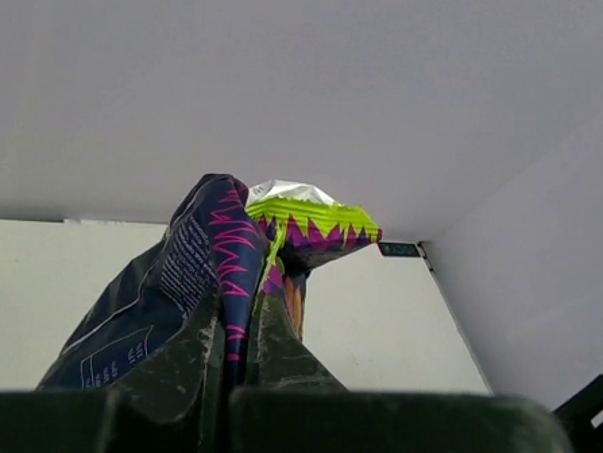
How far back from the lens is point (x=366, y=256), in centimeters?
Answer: The depth is 97.7 cm.
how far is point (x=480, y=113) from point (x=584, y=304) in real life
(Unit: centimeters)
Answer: Approximately 36.0 cm.
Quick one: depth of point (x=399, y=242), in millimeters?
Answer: 1072 mm from the camera.
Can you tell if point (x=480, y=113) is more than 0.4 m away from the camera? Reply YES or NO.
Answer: YES
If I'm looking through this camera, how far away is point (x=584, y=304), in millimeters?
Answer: Roughly 881 mm from the viewpoint.
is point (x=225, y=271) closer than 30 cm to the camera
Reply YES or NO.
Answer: YES
